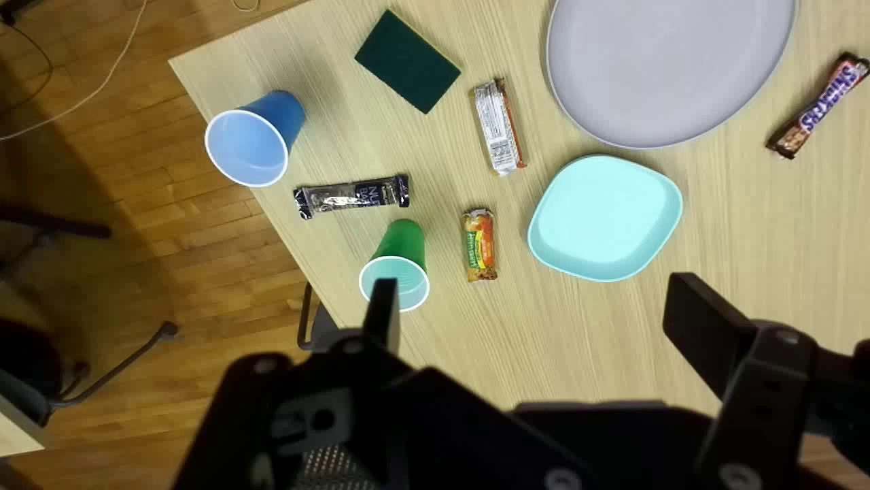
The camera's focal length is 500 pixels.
Question: If I pad the canvas so the grey plate located at <669, 68> ends up centred, which side needs the extra padding, right or left?
Answer: right

Question: If the robot collected items in top-down order as shown in the photo, which of the blue cup located at <275, 122> or the orange-and-green wrapped bar located at <480, 246> would be collected earlier?
Answer: the blue cup

Question: If the items were numbered upward starting from the bottom of the picture, which of the orange-and-green wrapped bar located at <480, 246> or the silver-and-orange bar located at <499, 126> gets the larger number?
Answer: the silver-and-orange bar

